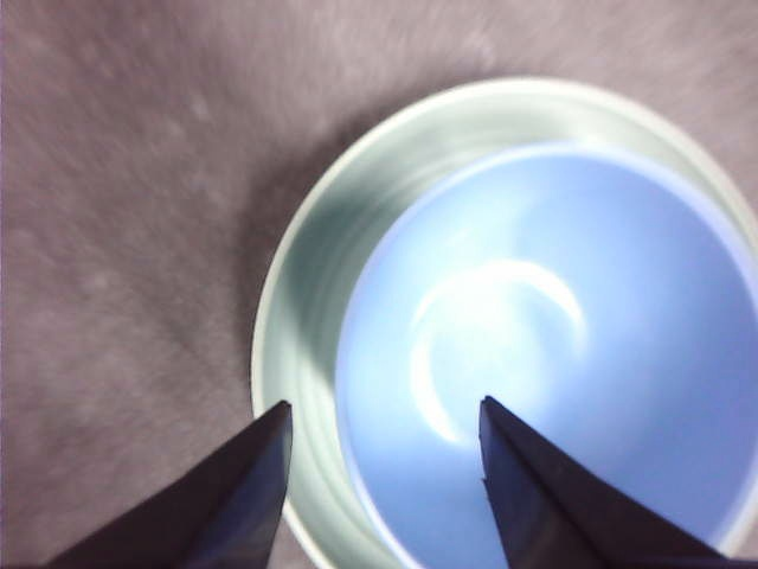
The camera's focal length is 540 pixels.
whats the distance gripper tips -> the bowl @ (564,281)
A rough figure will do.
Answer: 4 inches, roughly.
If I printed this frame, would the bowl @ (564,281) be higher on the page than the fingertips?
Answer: Yes.
